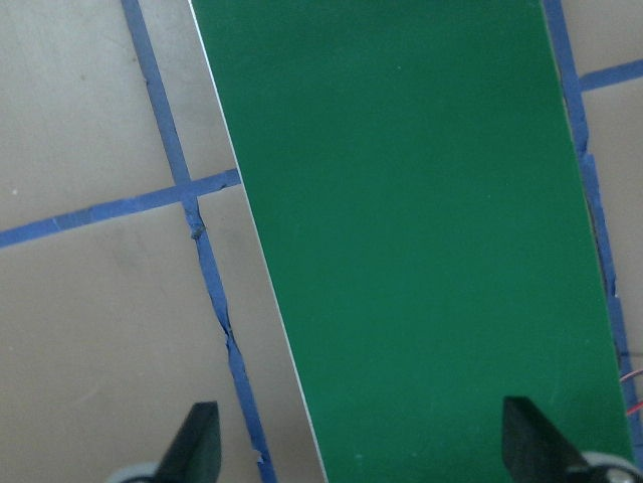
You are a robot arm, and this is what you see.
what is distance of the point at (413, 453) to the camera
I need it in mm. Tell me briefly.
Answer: The point at (413, 453) has a depth from the camera of 230 millimetres.
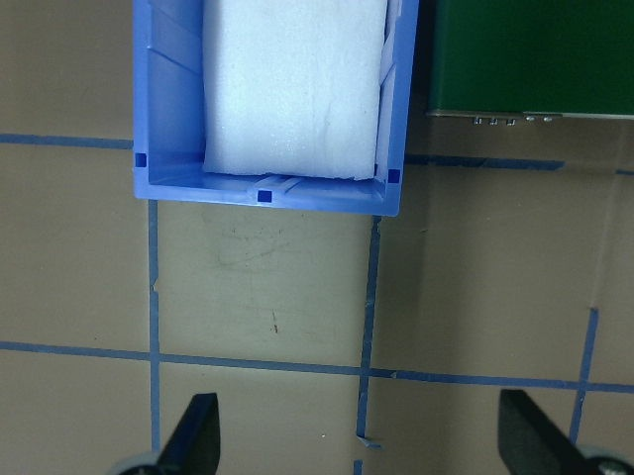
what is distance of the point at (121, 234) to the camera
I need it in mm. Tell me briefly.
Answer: The point at (121, 234) has a depth from the camera of 500 millimetres.
